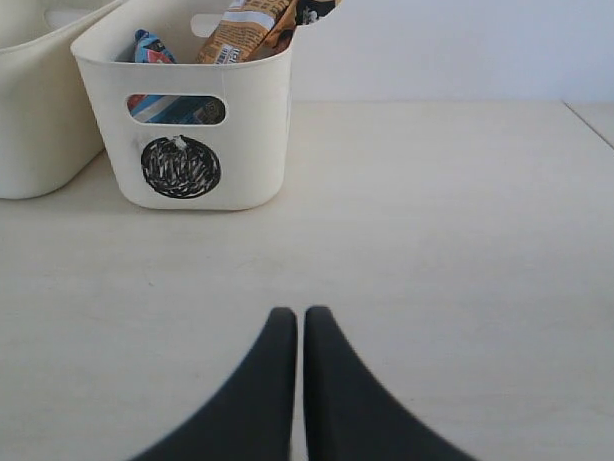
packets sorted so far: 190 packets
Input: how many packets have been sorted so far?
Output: 190 packets have been sorted so far.
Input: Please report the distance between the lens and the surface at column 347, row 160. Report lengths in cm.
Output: approximately 53.9 cm
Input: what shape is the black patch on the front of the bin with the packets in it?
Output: it's roughly round, like a slightly squashed circle.
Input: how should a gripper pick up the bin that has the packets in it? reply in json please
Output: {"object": "white bin with packets", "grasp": "pinch the rim or hook the handle slot", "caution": "keep it level so the packets don't fall out"}
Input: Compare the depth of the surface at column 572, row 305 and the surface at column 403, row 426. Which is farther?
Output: the surface at column 572, row 305
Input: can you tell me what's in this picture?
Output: two white bins sit at the back left of a pale, mostly empty tabletop, one of them holding some colourful packets, with the dark tips of a gripper at the bottom.
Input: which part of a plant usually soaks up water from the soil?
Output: the roots
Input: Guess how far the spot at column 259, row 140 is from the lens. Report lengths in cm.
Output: approximately 41.8 cm
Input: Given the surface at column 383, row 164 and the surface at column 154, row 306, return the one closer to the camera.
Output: the surface at column 154, row 306
